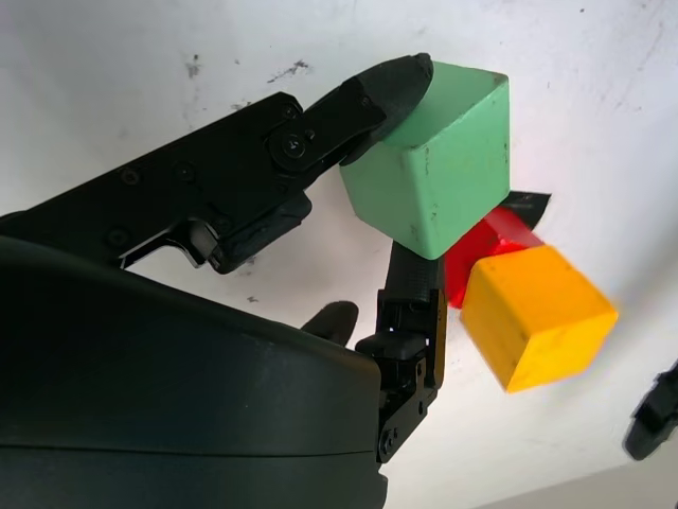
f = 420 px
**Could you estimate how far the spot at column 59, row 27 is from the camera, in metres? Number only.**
0.141

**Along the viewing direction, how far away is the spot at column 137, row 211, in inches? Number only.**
2.8

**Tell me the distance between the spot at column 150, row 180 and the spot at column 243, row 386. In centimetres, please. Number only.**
4.0

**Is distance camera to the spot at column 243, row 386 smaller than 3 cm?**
No.

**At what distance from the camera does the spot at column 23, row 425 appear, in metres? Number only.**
0.045

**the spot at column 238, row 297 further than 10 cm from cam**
Yes.

